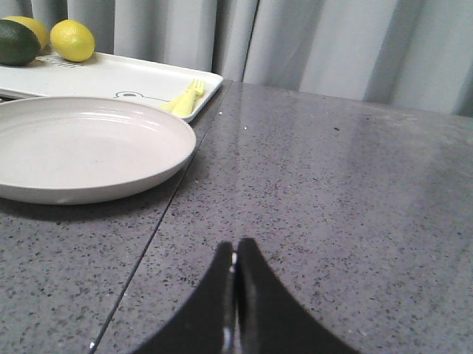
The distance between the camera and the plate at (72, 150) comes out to 34 cm.
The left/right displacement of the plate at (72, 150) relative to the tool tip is 15 cm to the left.
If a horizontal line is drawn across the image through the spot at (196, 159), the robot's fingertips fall below it.
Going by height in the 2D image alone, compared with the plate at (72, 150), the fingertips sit lower.
